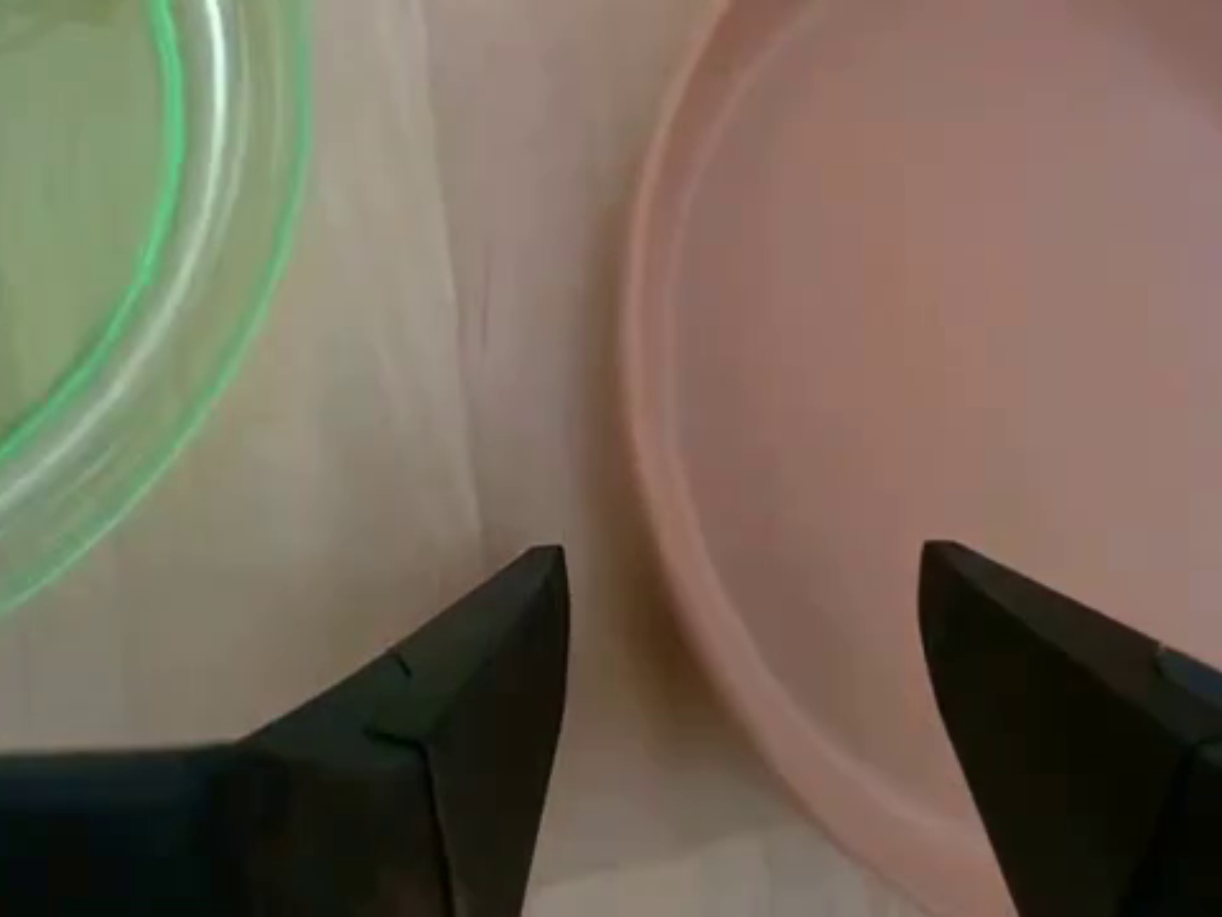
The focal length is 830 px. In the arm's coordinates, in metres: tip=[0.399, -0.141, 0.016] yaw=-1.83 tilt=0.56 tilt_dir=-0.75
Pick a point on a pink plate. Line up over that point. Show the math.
Pink plate: at (1052, 266)
Spot straight below the gripper: (701, 598)
Offset right in the picture ≈ 0.068 m
Offset up in the picture ≈ 0.059 m
Picture right, in the arm's axes = (cos(yaw), sin(yaw)) = (cos(-1.83), sin(-1.83)) = (-0.256, -0.967)
Picture up, in the arm's axes = (-sin(yaw), cos(yaw)) = (0.967, -0.256)
Move = offset right × picture right + offset up × picture up = 0.068 × (-0.256, -0.967) + 0.059 × (0.967, -0.256) = (0.040, -0.081) m
Target = tip + move = (0.399, -0.141) + (0.040, -0.081) = (0.439, -0.222) m
Distance to move = √(0.040² + (-0.081)²) = 0.090 m
Lined up before moving (within 0.02 m)? 0.090 ≥ 0.02, so no
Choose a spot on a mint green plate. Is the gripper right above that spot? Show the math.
Mint green plate: at (80, 128)
Spot straight below the gripper: (701, 598)
Offset right in the picture ≈ -0.086 m
Offset up in the picture ≈ 0.061 m
Picture right, in the arm's axes = (cos(yaw), sin(yaw)) = (cos(-1.83), sin(-1.83)) = (-0.256, -0.967)
Picture up, in the arm's axes = (-sin(yaw), cos(yaw)) = (0.967, -0.256)
Move = offset right × picture right + offset up × picture up = -0.086 × (-0.256, -0.967) + 0.061 × (0.967, -0.256) = (0.081, 0.068) m
Target = tip + move = (0.399, -0.141) + (0.081, 0.068) = (0.480, -0.073) m
Distance to move = √(0.081² + 0.068²) = 0.106 m
Lined up (within 0.02 m)? 0.106 ≥ 0.02, so no
